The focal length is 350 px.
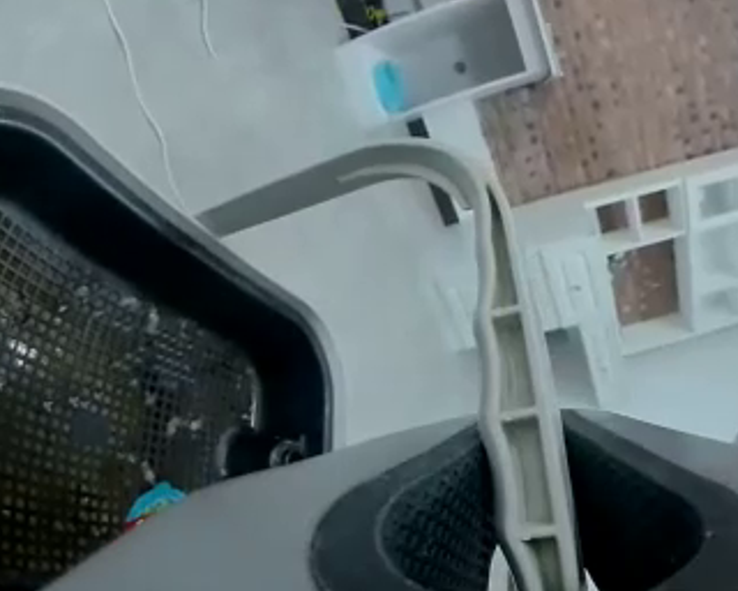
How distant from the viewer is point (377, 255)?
1158 millimetres

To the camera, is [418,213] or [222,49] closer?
[222,49]

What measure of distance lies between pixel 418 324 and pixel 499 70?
111.4cm

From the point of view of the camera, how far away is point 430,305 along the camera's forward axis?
1.412 meters

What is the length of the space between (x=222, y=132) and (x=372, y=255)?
1.869ft

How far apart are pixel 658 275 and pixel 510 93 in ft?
4.346

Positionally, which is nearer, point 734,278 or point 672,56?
point 672,56

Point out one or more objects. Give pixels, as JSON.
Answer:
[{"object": "basket", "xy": [31, 370]}, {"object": "grey strip", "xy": [496, 324]}]

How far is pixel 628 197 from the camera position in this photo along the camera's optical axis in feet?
3.843

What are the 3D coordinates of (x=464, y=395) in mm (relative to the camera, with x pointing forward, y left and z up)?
(1510, -396, -453)

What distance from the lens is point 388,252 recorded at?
1226mm

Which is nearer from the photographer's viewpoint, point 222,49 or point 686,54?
point 222,49

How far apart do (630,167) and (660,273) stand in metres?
0.674

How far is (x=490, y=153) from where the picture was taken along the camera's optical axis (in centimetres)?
155.2

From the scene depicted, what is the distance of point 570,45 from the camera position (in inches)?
44.37

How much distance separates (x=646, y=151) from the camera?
1210mm

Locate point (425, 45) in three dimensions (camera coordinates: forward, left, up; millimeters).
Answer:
(1284, -161, 1063)

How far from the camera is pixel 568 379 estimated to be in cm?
163.6
